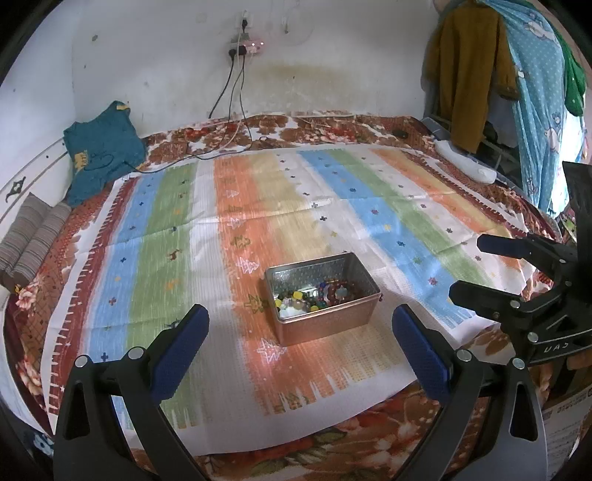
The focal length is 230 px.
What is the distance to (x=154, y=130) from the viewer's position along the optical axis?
2.895 ft

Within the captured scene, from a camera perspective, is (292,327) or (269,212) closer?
(292,327)

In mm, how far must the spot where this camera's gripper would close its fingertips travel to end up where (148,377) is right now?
92

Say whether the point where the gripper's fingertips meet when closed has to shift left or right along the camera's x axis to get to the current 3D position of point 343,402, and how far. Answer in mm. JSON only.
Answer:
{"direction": "right", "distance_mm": 52}

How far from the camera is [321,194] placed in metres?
0.593

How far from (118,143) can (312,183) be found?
87.3 centimetres

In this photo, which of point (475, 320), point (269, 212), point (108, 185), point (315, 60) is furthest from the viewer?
point (315, 60)

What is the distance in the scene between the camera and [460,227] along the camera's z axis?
0.531m

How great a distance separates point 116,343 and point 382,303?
434mm

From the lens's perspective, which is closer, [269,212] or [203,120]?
[269,212]

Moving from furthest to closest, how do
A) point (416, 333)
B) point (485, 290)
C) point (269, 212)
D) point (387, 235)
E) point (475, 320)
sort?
point (269, 212), point (387, 235), point (475, 320), point (485, 290), point (416, 333)

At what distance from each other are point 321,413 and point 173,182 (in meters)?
0.706

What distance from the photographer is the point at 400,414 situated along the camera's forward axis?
0.182m

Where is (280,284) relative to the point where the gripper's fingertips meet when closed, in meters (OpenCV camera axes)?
(-0.029, 0.026, 0.209)

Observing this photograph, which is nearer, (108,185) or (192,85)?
(108,185)

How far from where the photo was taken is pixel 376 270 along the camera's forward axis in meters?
0.393

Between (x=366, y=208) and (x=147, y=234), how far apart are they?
1.753 feet

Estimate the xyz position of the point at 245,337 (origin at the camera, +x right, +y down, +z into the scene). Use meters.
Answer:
(-0.074, 0.128, 0.286)

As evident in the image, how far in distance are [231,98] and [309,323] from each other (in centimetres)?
110.7

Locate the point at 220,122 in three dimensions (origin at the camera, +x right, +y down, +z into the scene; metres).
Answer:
(-0.394, -0.601, 0.965)

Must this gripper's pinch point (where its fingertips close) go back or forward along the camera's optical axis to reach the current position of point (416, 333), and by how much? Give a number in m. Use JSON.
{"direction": "back", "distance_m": 0.049}

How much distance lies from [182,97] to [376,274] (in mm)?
1141

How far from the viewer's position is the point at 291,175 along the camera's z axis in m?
0.670

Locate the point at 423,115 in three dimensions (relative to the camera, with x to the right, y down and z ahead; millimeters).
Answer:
(855, -889, 1218)

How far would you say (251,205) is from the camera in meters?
0.543

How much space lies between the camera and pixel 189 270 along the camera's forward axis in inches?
14.67

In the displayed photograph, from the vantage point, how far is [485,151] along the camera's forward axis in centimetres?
84.1
